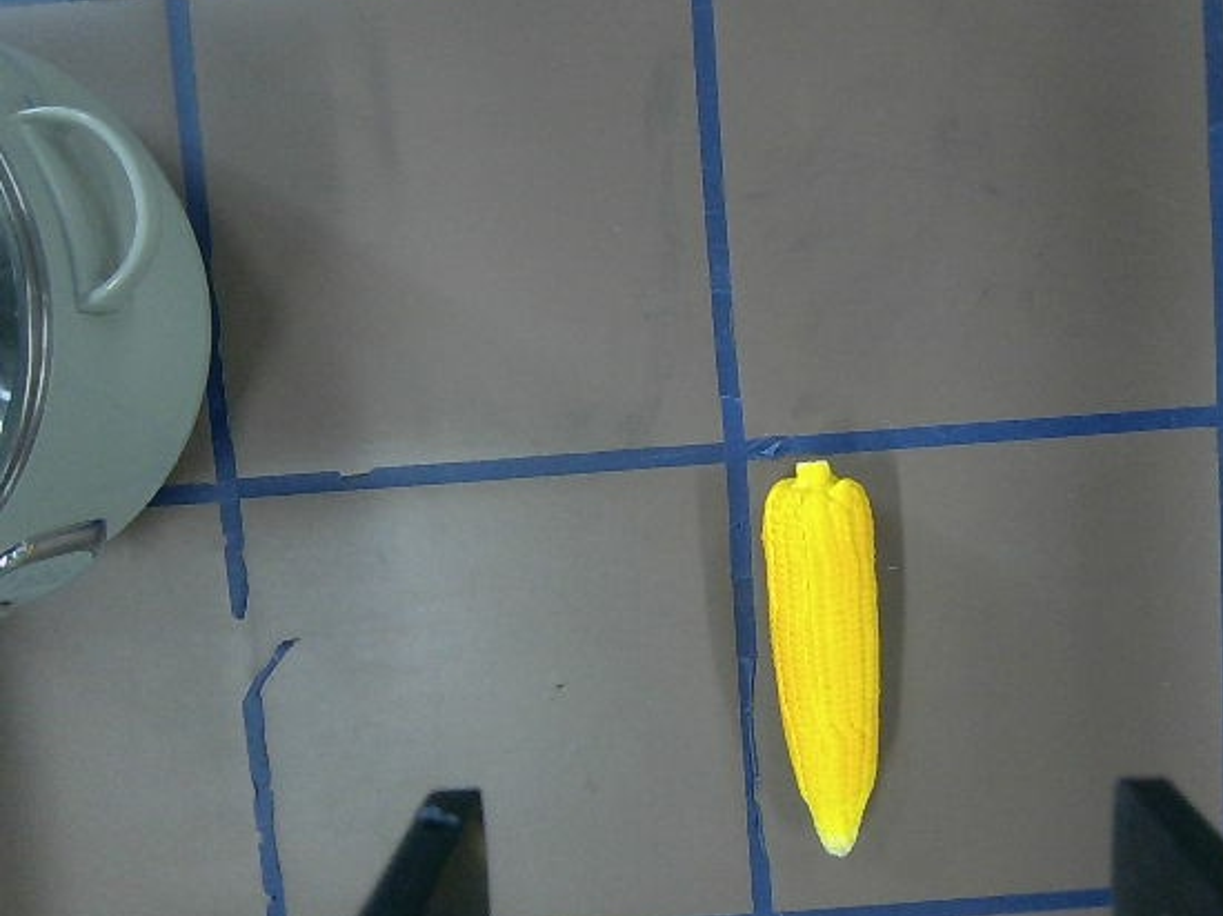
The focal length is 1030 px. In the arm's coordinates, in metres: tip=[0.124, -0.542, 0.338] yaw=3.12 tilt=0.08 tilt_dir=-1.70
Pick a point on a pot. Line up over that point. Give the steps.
Pot: at (105, 323)
Where the gripper would land: (742, 536)
Error right in the image ≈ -0.236 m
Error up in the image ≈ 0.098 m
Image right, in the arm's axes = (cos(yaw), sin(yaw)) = (cos(3.12), sin(3.12)) = (-1.000, 0.022)
Image up, in the arm's axes = (-sin(yaw), cos(yaw)) = (-0.022, -1.000)
Move = error right · image right + error up · image up = -0.236 · (-1.000, 0.022) + 0.098 · (-0.022, -1.000) = (0.234, -0.103) m
New position = tip + move = (0.124, -0.542) + (0.234, -0.103) = (0.358, -0.645) m
Length of the move = √(0.234² + (-0.103)²) = 0.256 m
Lined up before moving (within 0.02 m)? 0.256 ≥ 0.02, so no
